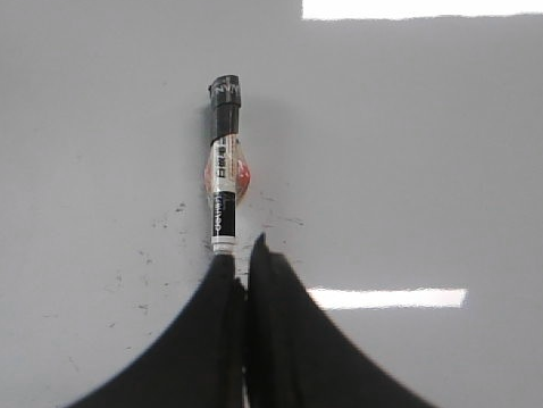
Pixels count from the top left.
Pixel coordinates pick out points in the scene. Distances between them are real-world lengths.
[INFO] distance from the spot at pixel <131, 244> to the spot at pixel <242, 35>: 17cm
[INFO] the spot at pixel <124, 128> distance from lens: 38cm
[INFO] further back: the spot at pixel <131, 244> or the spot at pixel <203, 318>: The spot at pixel <131, 244>
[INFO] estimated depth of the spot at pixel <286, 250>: 36cm
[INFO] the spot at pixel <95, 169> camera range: 37cm
